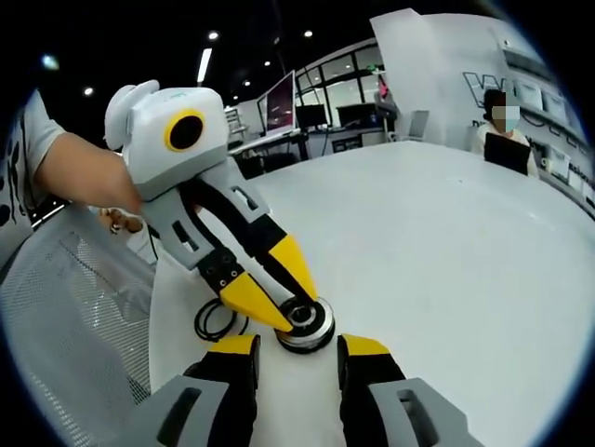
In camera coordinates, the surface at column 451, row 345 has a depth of 9.1 cm.
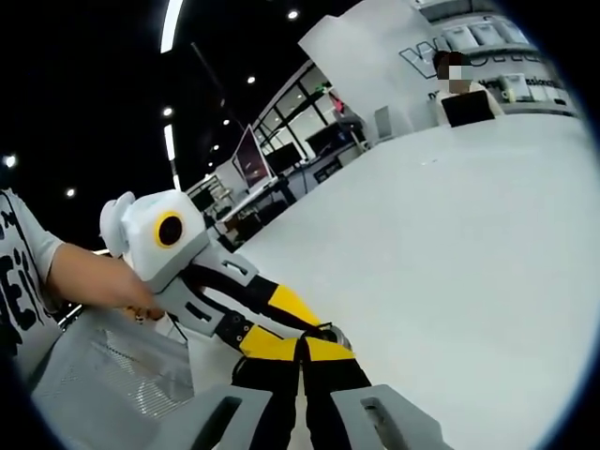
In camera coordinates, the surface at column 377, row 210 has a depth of 30.6 cm.
